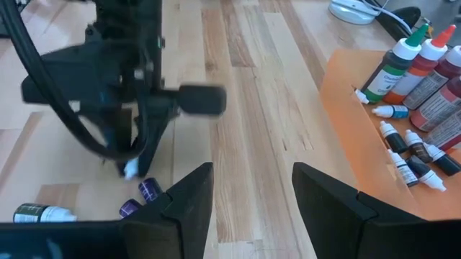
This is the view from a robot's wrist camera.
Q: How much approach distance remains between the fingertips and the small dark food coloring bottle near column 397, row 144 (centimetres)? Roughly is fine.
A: 18 centimetres forward.
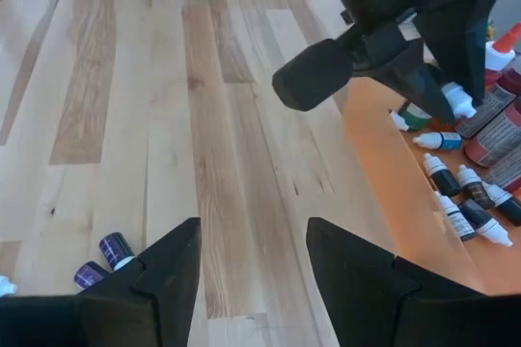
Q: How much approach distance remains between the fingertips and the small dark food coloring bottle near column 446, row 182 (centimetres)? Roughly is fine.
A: 18 centimetres forward.
